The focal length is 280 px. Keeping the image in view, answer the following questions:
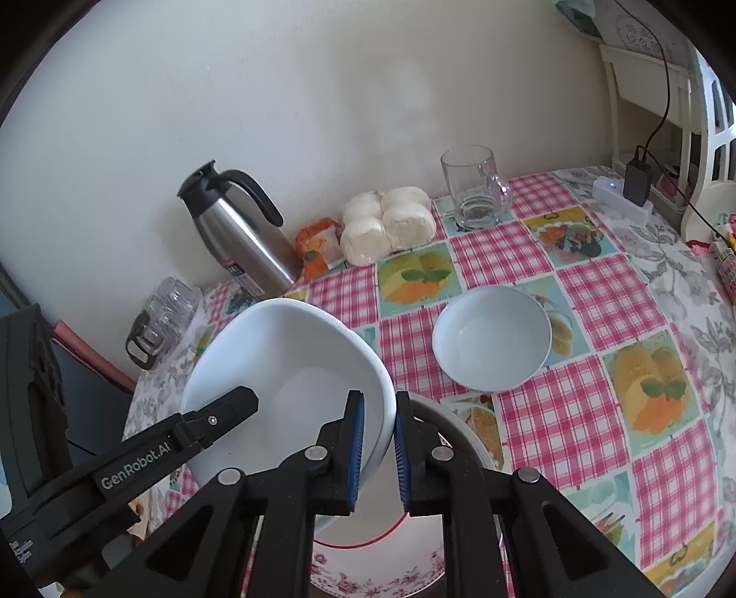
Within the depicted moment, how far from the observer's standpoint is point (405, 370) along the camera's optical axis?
32.2 centimetres

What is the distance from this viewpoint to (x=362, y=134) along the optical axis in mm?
430

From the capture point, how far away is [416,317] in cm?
35.8

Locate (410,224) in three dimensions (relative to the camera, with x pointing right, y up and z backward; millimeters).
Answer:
(54, 144, -389)

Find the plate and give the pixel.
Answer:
(368, 571)

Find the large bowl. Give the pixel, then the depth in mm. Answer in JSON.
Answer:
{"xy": [295, 359], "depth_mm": 159}

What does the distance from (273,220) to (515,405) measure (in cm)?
41.4

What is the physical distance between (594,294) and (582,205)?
7.61 inches

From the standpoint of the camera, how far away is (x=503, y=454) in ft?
0.74

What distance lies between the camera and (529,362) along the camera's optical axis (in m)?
0.23

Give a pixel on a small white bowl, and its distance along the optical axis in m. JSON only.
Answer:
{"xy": [492, 338], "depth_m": 0.269}

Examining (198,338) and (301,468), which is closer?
(301,468)

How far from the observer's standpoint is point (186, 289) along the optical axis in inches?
24.06

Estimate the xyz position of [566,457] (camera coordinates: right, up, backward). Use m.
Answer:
(0.179, -0.123, -0.196)

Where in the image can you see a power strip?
[621,198]

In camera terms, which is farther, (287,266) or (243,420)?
(287,266)

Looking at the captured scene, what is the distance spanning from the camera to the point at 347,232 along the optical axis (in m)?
0.41

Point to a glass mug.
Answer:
(474, 189)

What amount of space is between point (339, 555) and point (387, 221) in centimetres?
41.4

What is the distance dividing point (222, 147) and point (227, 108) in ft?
0.28

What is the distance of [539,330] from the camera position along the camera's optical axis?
23.0 cm

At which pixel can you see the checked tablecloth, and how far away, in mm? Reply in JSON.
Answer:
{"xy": [598, 437], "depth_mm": 189}

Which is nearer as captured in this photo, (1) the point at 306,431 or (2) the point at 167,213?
(1) the point at 306,431
